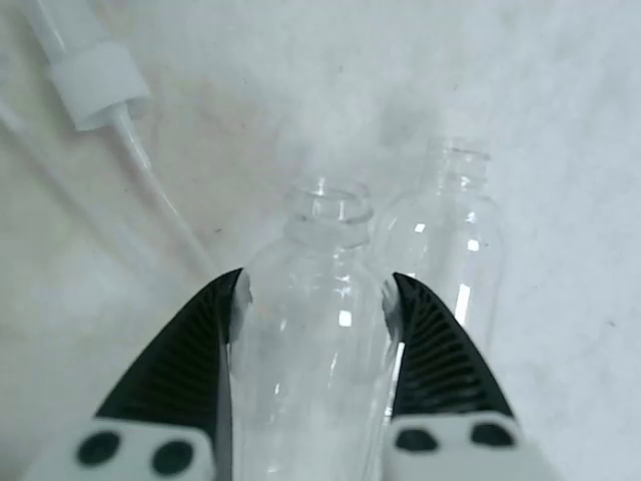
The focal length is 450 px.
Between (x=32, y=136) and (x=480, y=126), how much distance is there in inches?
5.99

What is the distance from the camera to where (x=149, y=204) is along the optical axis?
0.156m

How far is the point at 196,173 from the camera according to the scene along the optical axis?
0.510 ft

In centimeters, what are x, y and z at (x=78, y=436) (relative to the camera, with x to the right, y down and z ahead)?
(-4.1, 3.2, 7.4)

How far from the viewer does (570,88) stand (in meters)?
0.162

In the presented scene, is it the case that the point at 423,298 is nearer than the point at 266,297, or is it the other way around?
the point at 423,298

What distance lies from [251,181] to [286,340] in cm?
5.8

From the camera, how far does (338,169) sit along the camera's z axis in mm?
159

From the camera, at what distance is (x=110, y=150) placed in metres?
0.152

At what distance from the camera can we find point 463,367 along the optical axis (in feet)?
0.314

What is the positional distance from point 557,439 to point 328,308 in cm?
11.1

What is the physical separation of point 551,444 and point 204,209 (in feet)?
0.543

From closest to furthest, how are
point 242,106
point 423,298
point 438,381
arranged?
point 438,381
point 423,298
point 242,106

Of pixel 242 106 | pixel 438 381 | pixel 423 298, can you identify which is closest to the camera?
pixel 438 381

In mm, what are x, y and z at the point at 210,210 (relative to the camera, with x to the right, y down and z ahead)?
(-42, -10, 158)

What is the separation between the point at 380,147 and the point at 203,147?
61mm

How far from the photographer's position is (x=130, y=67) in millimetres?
144

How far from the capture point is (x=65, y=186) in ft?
0.500

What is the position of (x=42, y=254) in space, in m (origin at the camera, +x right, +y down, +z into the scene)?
(-0.098, 0.004, 0.155)

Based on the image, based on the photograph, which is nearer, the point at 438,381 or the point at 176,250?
the point at 438,381

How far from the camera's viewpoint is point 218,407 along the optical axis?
90 mm

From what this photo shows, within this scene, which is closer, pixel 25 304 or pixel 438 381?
pixel 438 381

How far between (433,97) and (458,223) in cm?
4.6
